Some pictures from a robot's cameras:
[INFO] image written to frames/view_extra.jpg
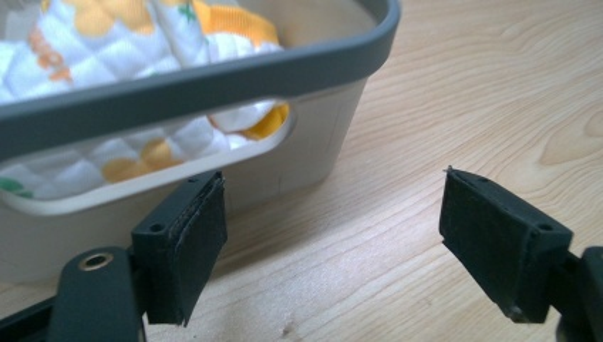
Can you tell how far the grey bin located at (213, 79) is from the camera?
0.080 meters
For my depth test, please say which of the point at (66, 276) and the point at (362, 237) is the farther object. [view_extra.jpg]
the point at (362, 237)
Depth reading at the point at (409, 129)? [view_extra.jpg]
0.204 meters
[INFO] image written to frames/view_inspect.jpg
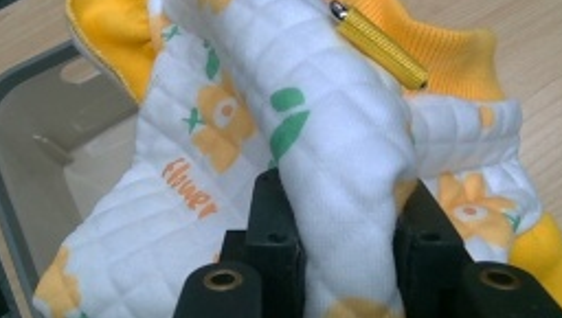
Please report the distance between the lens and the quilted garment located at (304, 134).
0.086 meters
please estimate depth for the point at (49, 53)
0.299 meters
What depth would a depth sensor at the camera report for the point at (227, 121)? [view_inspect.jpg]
0.133 meters
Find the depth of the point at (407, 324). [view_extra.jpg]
0.131 meters
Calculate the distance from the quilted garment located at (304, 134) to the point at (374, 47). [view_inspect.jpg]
0.068 meters
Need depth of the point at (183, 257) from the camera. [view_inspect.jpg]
0.114 meters
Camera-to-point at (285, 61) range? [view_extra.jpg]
0.086 meters
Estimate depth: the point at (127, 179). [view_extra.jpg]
0.103 meters
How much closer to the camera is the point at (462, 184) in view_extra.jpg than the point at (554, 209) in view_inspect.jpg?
0.227 meters
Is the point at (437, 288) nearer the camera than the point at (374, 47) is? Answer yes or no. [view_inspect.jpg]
yes
